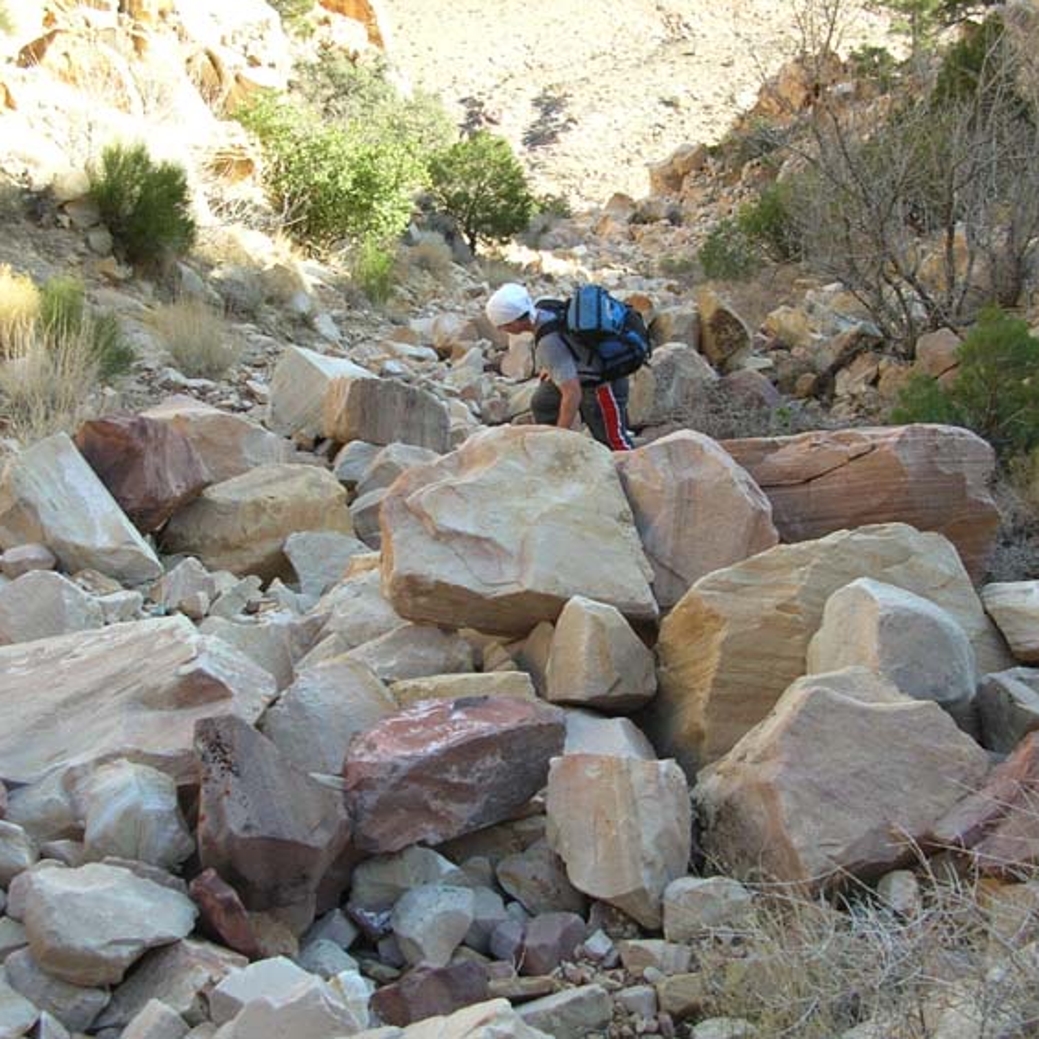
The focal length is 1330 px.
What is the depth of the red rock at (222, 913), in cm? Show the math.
Opposite edges: (197, 874), (251, 954)
Real size ~ 23.6 cm
Size in the image = sqrt((251 - 197)**2 + (954 - 874)**2) = 97 px
Depth = focal length * real size / size in the image = 1330 * 23.6 / 97 = 323.6 cm
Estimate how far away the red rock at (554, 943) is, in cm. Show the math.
Opposite edges: (523, 937), (586, 937)
Real size ~ 16.0 cm
Size in the image = 586 - 523 = 63 px
Depth = focal length * real size / size in the image = 1330 * 16.0 / 63 = 337.8 cm
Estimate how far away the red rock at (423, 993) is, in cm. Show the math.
Opposite edges: (371, 1008), (490, 975)
Real size ~ 28.8 cm
Size in the image = sqrt((490 - 371)**2 + (1008 - 975)**2) = 123 px
Depth = focal length * real size / size in the image = 1330 * 28.8 / 123 = 311.4 cm
